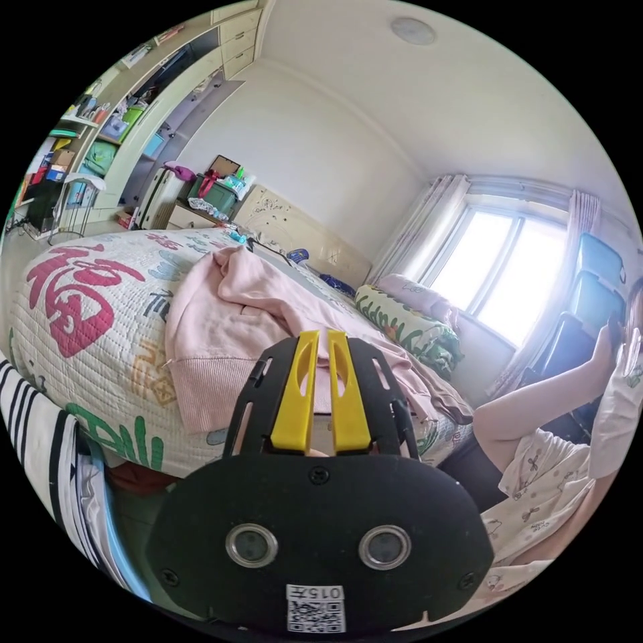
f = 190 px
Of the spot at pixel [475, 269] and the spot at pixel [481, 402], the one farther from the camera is the spot at pixel [475, 269].
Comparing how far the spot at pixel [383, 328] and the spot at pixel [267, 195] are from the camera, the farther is the spot at pixel [267, 195].
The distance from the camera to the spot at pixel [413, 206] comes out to 2.62m.
